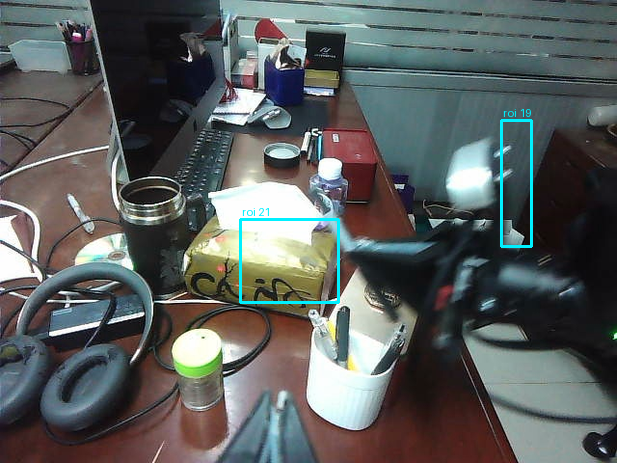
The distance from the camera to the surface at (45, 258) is 2.3 feet.
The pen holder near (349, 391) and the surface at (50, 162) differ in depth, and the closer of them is the pen holder near (349, 391).
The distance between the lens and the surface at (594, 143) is 5.2 feet.
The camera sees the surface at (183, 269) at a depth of 2.0 feet.
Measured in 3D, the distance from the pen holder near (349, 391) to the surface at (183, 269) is 1.0 feet.
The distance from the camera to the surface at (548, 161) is 5.7 feet.
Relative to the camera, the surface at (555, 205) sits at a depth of 5.5 feet.
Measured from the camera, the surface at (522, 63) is 5.2 feet away.
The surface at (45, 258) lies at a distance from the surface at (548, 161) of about 5.6 feet.
